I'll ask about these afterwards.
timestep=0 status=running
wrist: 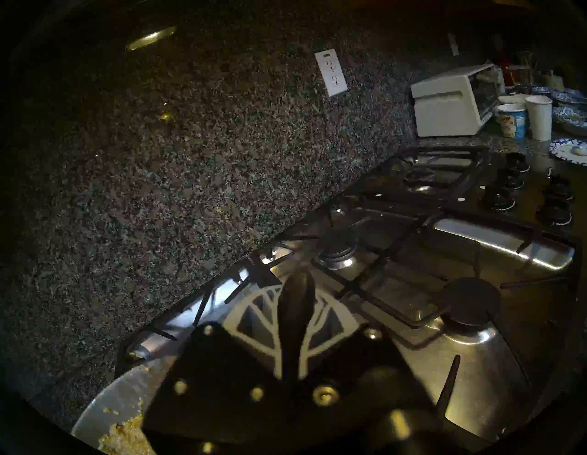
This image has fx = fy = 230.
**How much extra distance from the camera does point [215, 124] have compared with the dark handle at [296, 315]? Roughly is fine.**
~34 cm

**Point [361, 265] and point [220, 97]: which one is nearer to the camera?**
point [361, 265]

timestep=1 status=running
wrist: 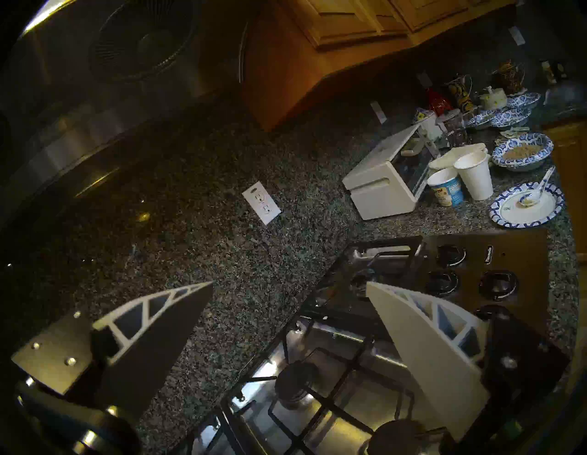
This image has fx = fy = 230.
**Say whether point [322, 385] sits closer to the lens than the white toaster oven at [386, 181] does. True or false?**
true

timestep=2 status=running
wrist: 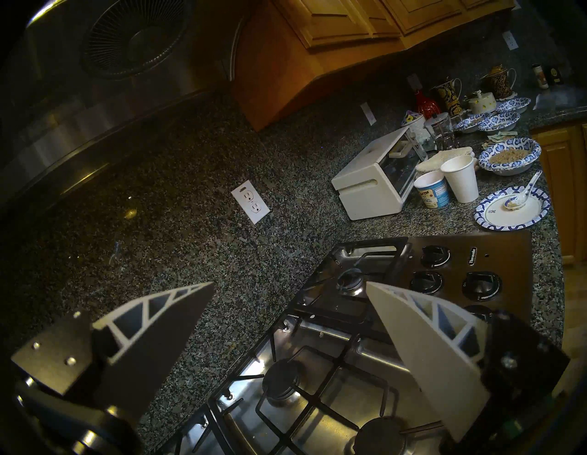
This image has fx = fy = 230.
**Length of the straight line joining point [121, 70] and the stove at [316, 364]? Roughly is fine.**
~65 cm

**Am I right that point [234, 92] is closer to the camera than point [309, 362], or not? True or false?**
false

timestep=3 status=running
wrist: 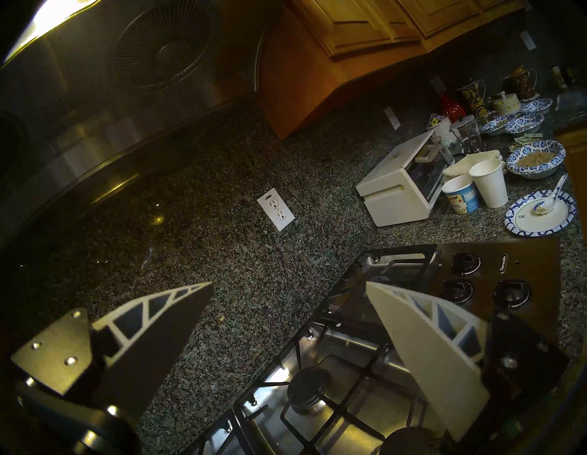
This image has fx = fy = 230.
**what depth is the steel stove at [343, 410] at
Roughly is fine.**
~32 cm

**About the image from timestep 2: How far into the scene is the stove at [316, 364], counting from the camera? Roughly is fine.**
~40 cm

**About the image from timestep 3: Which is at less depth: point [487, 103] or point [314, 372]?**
point [314, 372]

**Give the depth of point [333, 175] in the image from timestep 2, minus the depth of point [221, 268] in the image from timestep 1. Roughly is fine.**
29 cm

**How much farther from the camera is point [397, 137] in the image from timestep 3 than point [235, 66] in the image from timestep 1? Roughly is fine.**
46 cm

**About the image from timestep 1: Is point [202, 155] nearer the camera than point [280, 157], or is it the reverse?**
point [202, 155]

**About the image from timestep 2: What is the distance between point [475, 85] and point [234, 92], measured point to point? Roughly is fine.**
~144 cm

